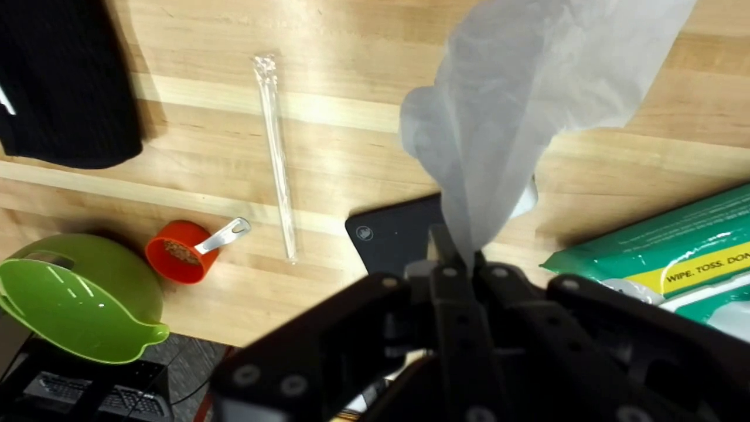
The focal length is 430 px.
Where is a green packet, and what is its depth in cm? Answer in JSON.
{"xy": [681, 251], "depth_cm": 33.4}
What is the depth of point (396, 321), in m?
0.118
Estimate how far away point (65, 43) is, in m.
0.364
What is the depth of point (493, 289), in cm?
12.0
